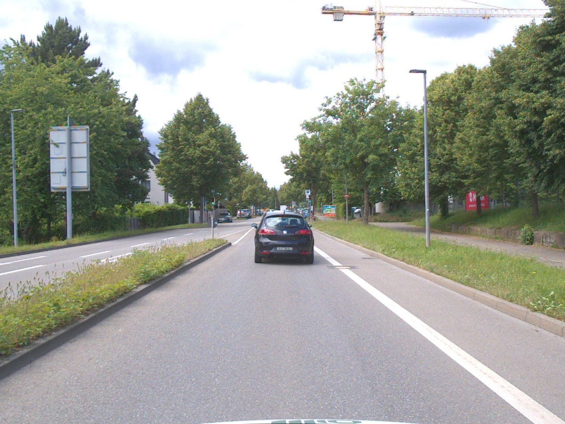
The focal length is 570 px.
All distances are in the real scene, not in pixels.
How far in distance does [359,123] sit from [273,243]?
94.0ft

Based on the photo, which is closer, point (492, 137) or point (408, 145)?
point (492, 137)

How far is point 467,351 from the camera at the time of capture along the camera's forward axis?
20.7 ft

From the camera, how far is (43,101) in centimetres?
3479

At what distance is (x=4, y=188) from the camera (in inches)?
1332

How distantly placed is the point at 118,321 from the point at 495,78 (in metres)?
26.6

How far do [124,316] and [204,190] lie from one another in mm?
52445

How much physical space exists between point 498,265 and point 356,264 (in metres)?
4.77

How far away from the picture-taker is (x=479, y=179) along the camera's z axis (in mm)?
29716

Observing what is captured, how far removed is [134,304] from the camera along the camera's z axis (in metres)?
9.24

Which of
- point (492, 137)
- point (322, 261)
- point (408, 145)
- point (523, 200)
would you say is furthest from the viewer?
point (408, 145)

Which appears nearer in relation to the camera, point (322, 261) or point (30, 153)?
point (322, 261)

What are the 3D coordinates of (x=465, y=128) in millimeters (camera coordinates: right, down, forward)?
(10009, -4361, 31039)

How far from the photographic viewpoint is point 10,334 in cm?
576

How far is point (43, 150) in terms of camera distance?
110 ft

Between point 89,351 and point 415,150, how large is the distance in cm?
3516

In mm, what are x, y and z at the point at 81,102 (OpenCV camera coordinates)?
(-13112, -6767, 37203)

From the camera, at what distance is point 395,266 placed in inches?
626

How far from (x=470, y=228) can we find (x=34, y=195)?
27253mm

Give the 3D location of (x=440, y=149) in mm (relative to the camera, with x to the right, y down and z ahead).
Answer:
(10012, -3771, 36144)

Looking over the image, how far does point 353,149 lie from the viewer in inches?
1651

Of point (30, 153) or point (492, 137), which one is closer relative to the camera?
point (492, 137)

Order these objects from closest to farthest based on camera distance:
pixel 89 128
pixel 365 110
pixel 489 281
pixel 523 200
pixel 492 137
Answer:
1. pixel 489 281
2. pixel 492 137
3. pixel 89 128
4. pixel 523 200
5. pixel 365 110
